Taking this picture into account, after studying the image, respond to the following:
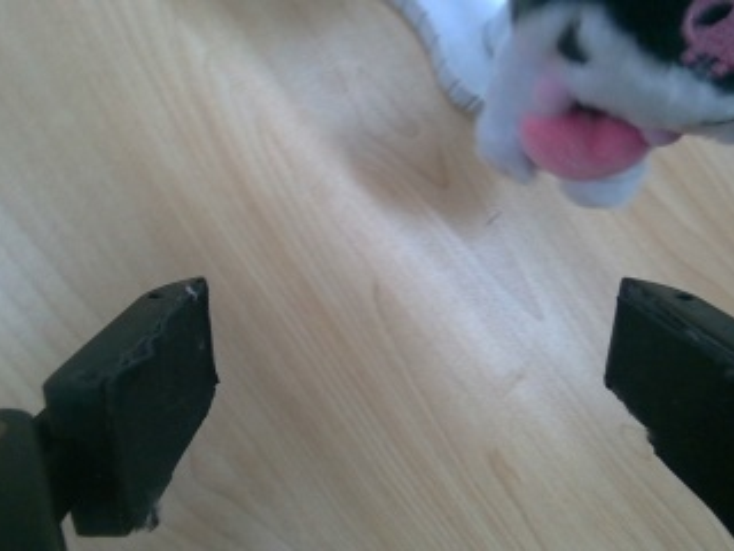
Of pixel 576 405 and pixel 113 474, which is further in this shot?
pixel 576 405

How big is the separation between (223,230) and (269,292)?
0.105 feet

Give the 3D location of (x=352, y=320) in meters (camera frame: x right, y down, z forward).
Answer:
(-0.006, 0.019, 0.214)

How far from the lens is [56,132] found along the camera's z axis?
0.20 m

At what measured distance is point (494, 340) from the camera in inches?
8.66

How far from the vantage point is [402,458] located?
0.717 feet

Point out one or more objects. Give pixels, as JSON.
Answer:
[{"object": "small black-and-white plush animal toy", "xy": [638, 79]}]

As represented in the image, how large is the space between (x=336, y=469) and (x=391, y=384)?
44 mm

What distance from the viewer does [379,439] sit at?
0.713 feet

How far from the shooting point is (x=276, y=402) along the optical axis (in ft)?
0.70

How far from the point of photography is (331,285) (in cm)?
21.3

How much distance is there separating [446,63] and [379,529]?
0.20 metres

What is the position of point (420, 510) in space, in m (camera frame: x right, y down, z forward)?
(0.024, 0.104, 0.220)

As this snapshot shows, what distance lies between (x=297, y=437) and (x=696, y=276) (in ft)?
0.64

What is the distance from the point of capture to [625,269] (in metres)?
0.22

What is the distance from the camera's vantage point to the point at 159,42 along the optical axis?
0.20 m

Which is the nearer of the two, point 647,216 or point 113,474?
point 113,474

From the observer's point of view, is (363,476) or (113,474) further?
(363,476)
